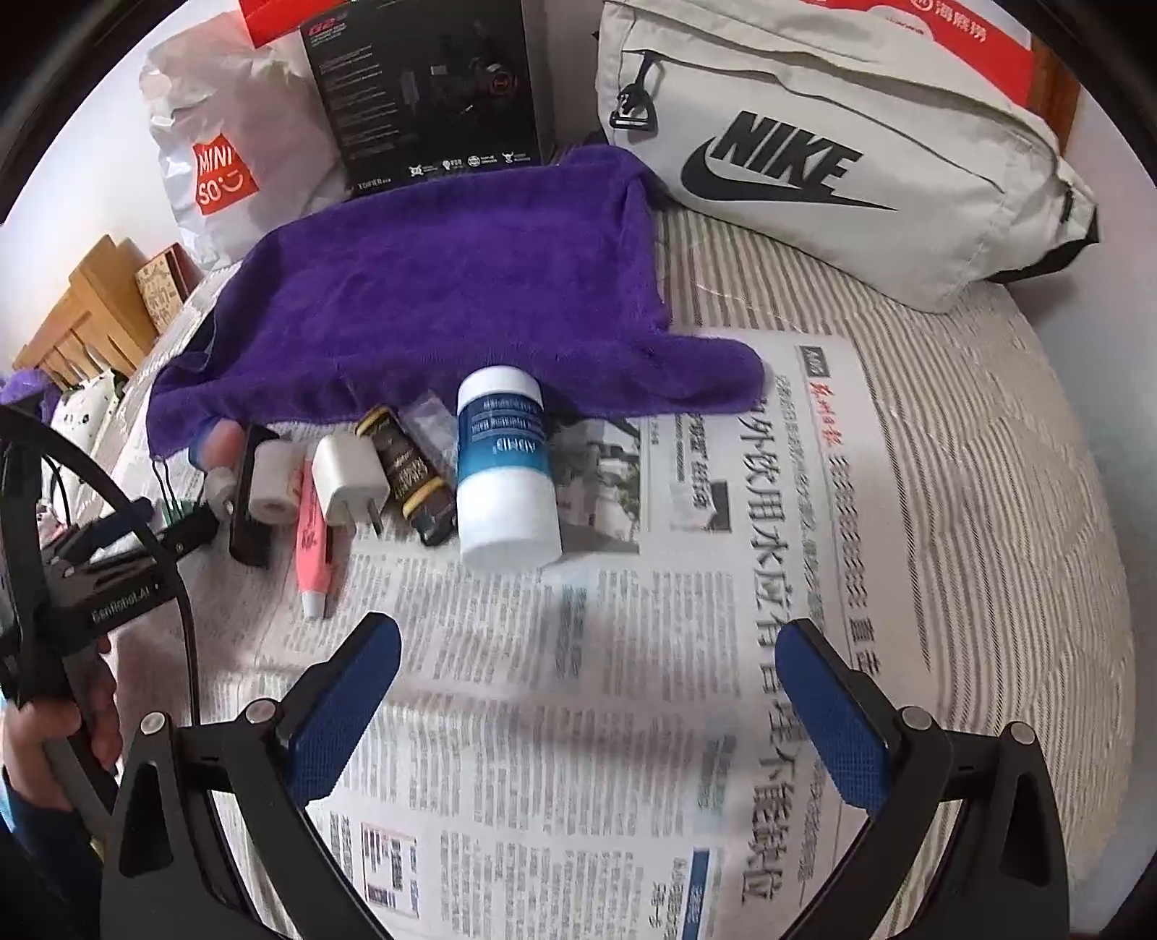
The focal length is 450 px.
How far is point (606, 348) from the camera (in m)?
0.168
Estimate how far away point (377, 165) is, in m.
0.329
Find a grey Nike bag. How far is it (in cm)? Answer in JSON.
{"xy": [831, 152], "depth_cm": 18.1}
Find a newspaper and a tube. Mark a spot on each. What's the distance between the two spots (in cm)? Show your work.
Newspaper: pixel (613, 688), depth ≈ 14.1 cm
Tube: pixel (507, 471), depth ≈ 15.0 cm
Gap across the image ≈ 8.2 cm
Depth gap = 15.0 − 14.1 = 0.9 cm
Distance = √(gap across the image² + depth gap²) = √(8.2² + 0.9²) = 8.2 cm
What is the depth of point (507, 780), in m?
0.126
